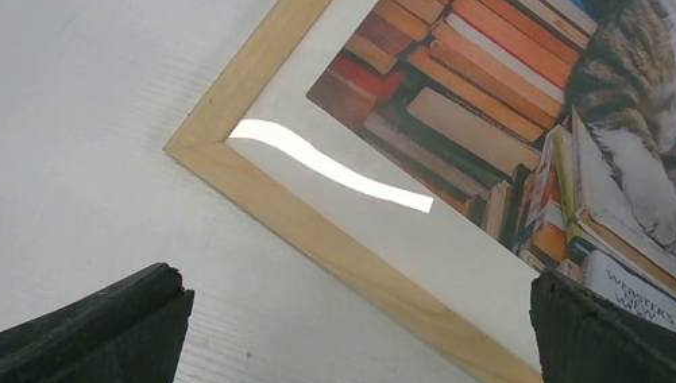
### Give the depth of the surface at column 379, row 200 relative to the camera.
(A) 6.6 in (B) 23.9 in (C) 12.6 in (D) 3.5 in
C

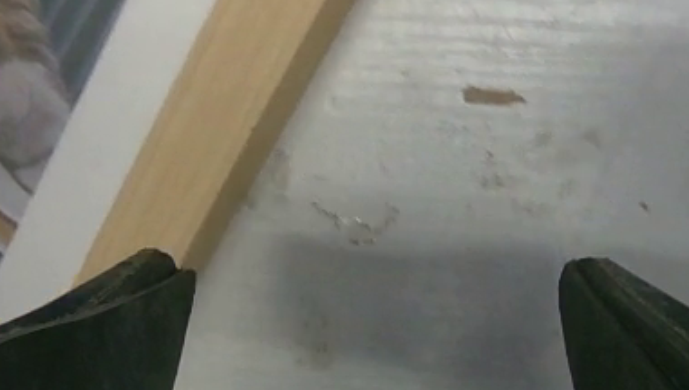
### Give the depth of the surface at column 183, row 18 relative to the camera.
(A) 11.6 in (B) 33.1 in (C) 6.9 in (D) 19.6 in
C

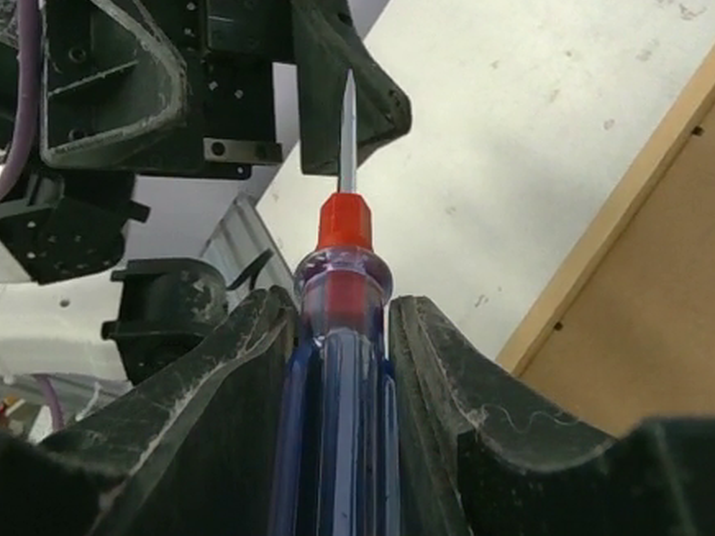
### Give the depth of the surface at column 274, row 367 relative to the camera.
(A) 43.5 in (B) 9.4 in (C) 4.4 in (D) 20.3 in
C

